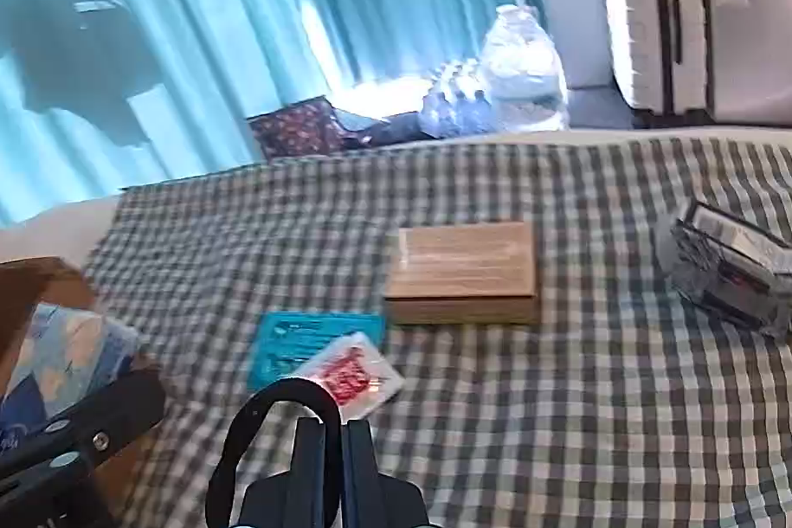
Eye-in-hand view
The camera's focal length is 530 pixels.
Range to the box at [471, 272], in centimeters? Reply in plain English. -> The box at [471, 272] is at a depth of 35.7 centimeters.
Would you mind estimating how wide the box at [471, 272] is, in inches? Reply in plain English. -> For the box at [471, 272], the width is 4.1 inches.
